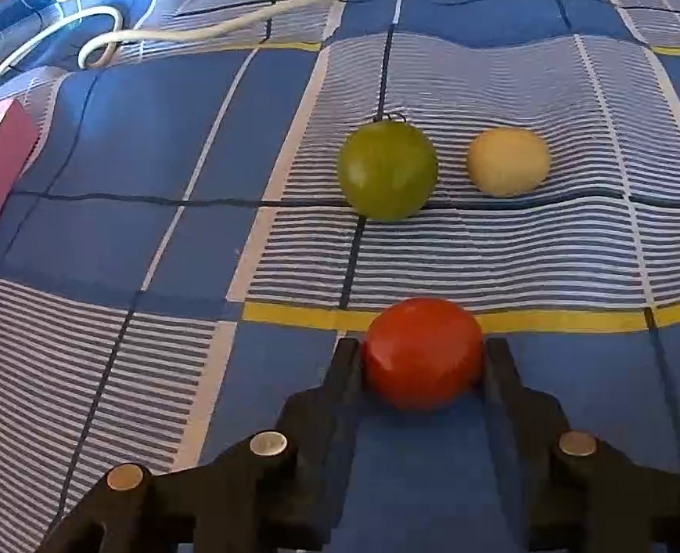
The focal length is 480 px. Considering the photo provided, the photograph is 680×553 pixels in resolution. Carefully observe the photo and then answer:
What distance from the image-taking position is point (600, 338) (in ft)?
0.39

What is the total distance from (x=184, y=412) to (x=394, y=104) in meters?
0.14

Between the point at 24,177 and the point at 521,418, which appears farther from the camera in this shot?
the point at 24,177

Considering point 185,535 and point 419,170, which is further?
point 419,170

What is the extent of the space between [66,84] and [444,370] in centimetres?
27.8

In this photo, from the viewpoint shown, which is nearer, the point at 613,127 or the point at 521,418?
the point at 521,418

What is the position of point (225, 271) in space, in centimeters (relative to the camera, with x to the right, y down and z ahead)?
(-4.0, -0.1, 16.5)

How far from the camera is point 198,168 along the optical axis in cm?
19.8

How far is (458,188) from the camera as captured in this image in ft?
0.54

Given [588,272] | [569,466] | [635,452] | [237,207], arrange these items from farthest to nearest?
[237,207] → [588,272] → [635,452] → [569,466]

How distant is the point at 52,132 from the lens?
0.790 feet

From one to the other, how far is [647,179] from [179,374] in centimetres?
17.3

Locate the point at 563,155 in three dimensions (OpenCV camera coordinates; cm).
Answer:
(8.1, -4.4, 16.0)

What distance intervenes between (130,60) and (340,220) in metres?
0.19

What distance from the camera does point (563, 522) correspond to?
0.06m

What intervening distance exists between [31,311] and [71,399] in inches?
2.03

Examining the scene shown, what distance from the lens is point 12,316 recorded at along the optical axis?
0.17 meters

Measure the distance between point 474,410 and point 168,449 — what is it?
0.09 metres

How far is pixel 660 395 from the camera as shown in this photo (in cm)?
10.6

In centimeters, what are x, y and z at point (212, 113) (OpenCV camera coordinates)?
(-6.3, -7.5, 21.5)

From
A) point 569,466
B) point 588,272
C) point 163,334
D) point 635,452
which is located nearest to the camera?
point 569,466

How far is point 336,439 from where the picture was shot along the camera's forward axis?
0.285 ft

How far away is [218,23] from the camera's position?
25.6cm
